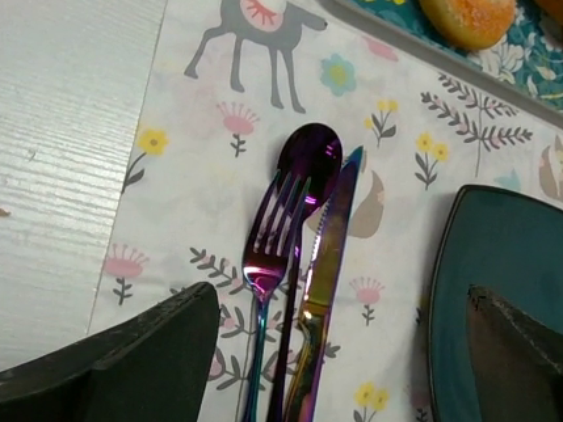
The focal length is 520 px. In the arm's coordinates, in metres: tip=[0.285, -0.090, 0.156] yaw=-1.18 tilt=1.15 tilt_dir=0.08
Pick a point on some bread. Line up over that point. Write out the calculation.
Bread: pixel (474, 21)
Spot straight below the gripper: (195, 308)
Offset right in the picture ≈ 0.165 m
Offset up in the picture ≈ 0.197 m
Picture right, in the arm's axes = (cos(yaw), sin(yaw)) = (cos(-1.18), sin(-1.18)) = (0.381, -0.925)
Picture up, in the arm's axes = (-sin(yaw), cos(yaw)) = (0.925, 0.381)
Move = offset right · picture right + offset up · picture up = 0.165 · (0.381, -0.925) + 0.197 · (0.925, 0.381) = (0.245, -0.078) m
Goal = tip + move = (0.285, -0.090) + (0.245, -0.078) = (0.530, -0.168) m
Distance to move = √(0.245² + (-0.078)²) = 0.257 m
Lined up before moving (within 0.02 m)? 0.257 ≥ 0.02, so no
